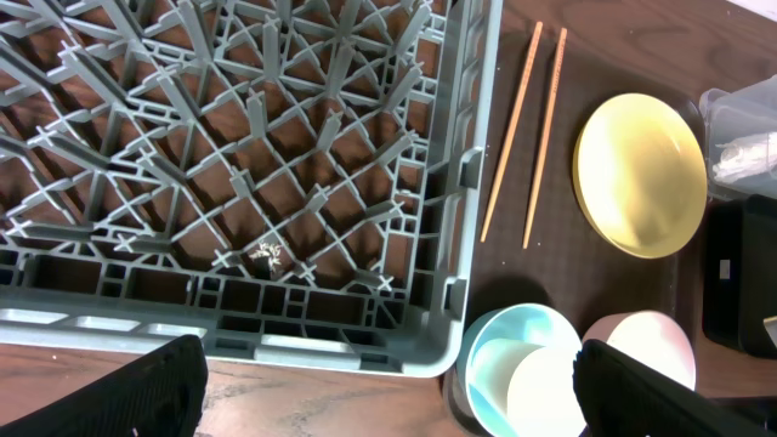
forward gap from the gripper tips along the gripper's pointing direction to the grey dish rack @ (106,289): 16.5cm
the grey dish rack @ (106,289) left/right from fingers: 21.0cm left
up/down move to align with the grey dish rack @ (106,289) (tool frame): 10.2cm down
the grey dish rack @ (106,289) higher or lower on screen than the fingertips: higher
